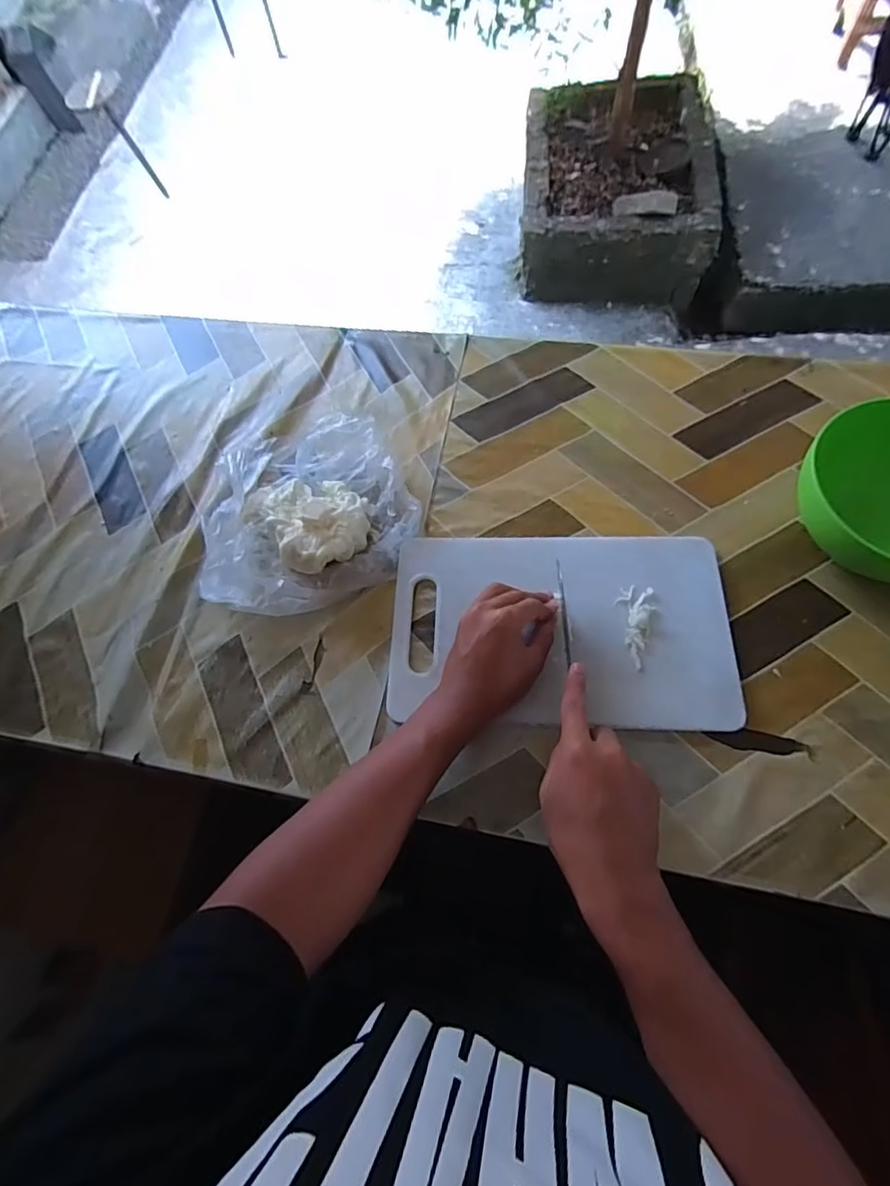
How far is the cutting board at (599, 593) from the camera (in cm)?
52.9
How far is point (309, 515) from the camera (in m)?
0.546
